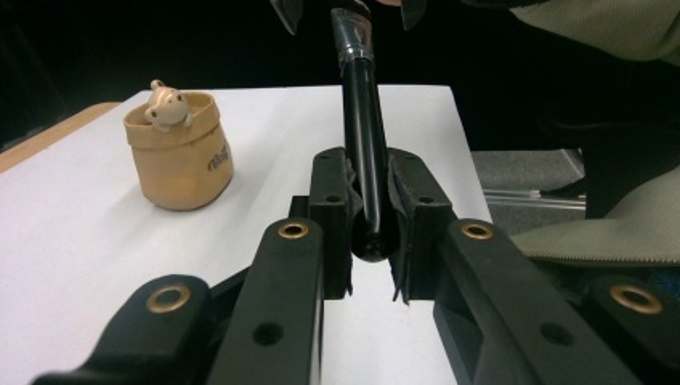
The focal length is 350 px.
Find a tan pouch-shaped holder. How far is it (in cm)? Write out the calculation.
Position in the image: (178, 151)
Endpoints: (160, 80), (197, 208)
Size in the image = sqrt((197 - 160)^2 + (208 - 80)^2) = 133 px
Real size ≈ 10.6 cm
Distance = focal length * real size / size in the image = 350 * 10.6 / 133 = 27.9 cm
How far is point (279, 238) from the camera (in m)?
0.073
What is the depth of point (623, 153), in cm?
41.6
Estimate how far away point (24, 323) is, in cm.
21.7
